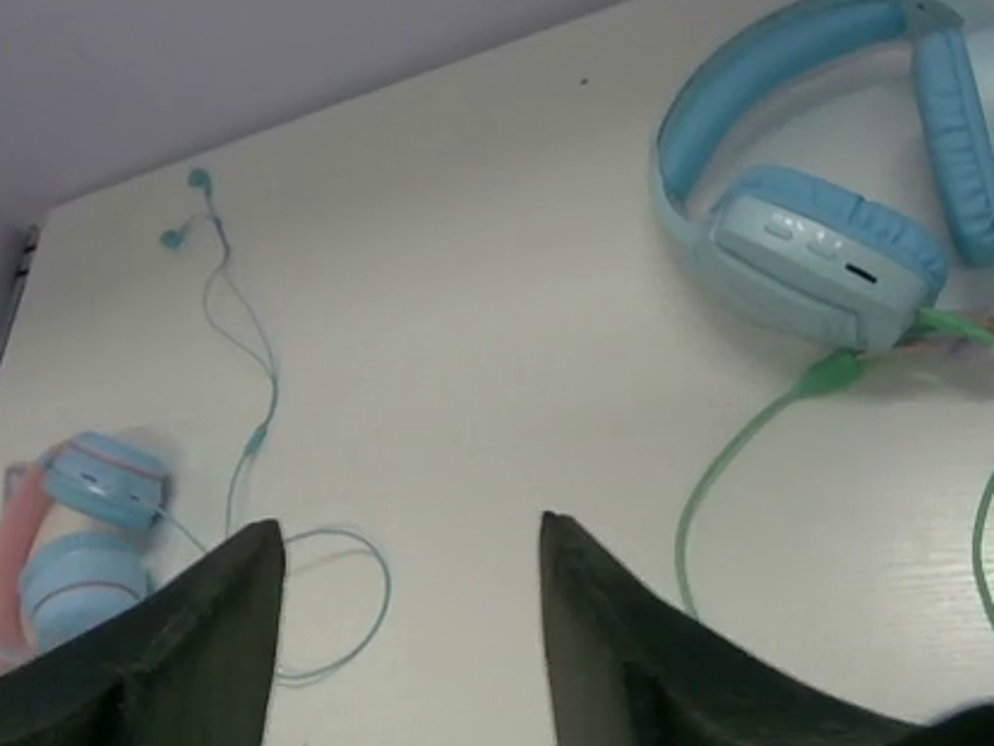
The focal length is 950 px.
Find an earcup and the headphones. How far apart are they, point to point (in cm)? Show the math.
Earcup: pixel (954, 121), depth: about 40.0 cm
Headphones: pixel (827, 265), depth: about 41.3 cm
Offset in the image plane: about 7.8 cm
Depth offset = 41.3 - 40.0 = 1.3 cm
Distance = sqrt(offset in the image plane^2 + depth offset^2) = sqrt(7.8^2 + 1.3^2) = 7.9 cm
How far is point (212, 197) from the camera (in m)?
0.819
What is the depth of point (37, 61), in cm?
78.2
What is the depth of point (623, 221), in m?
0.586
